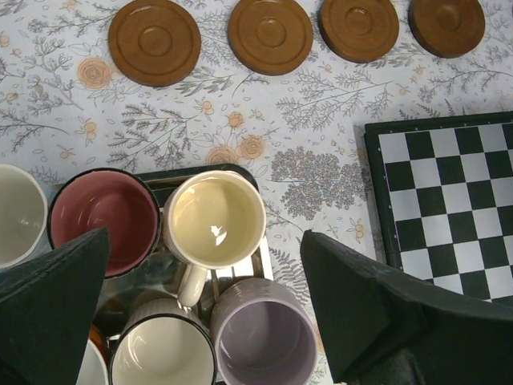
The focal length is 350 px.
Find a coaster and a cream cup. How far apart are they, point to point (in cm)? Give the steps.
Coaster: at (155, 40), depth ≈ 41.1 cm
Cream cup: at (214, 208), depth ≈ 39.1 cm
Offset in the image plane ≈ 21.2 cm
Depth offset = 41.1 - 39.1 = 2.0 cm
Straight-line distance = sqrt(offset in the image plane^2 + depth offset^2) = sqrt(21.2^2 + 2.0^2) = 21.3 cm
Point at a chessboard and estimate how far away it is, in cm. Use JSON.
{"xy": [459, 168], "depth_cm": 43.0}
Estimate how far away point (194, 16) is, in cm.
42.9
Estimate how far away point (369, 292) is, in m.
0.09
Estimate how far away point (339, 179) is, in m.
0.43
